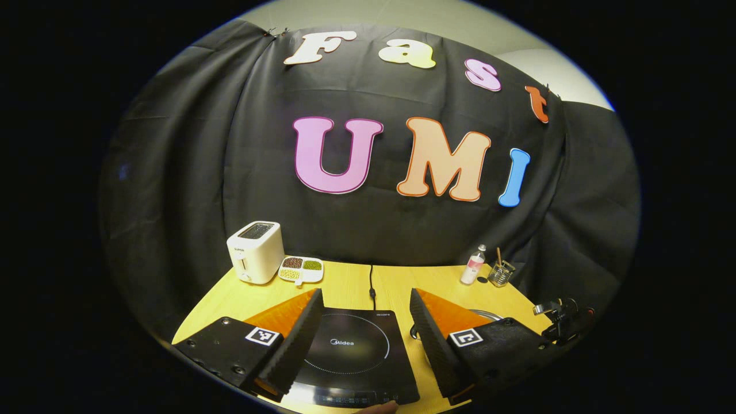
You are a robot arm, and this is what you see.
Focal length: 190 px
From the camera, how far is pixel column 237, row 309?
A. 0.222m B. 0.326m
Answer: B.
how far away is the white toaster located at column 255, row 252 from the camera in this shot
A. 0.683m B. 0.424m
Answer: B.
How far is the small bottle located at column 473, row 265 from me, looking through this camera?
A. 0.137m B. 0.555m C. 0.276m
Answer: B.
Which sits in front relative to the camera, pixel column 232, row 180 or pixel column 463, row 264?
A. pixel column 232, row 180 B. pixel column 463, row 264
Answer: A.
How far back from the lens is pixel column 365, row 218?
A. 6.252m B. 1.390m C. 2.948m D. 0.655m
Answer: D.
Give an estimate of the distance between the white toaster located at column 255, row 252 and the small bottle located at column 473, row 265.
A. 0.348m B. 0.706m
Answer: B.
